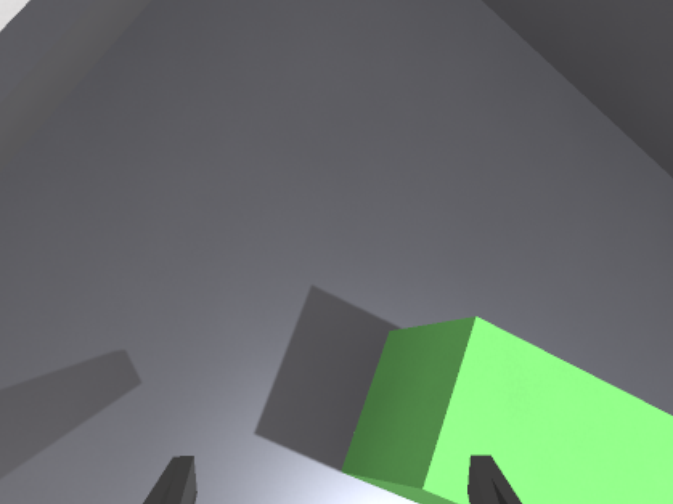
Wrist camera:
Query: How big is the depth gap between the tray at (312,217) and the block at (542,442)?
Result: 31 millimeters.
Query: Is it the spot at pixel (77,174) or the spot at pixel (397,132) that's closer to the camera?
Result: The spot at pixel (77,174).
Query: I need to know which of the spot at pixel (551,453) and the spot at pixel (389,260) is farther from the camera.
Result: The spot at pixel (389,260).
